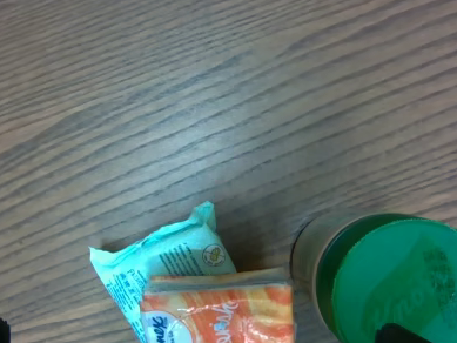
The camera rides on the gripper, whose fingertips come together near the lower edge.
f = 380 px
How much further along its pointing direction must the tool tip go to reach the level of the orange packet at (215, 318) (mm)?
approx. 75 mm
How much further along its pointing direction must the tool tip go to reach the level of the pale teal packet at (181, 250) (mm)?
approx. 106 mm
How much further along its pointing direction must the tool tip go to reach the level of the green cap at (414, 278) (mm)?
approx. 55 mm
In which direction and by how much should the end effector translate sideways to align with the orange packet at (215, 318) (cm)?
right by 1.1 cm
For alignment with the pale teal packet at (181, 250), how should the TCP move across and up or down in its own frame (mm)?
left by 7 mm, then down by 40 mm
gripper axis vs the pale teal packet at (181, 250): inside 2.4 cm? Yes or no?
no
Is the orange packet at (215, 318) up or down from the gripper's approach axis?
down
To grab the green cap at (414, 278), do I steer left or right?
right
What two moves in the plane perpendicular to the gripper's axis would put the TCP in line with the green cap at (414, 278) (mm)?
right by 89 mm, then down by 21 mm
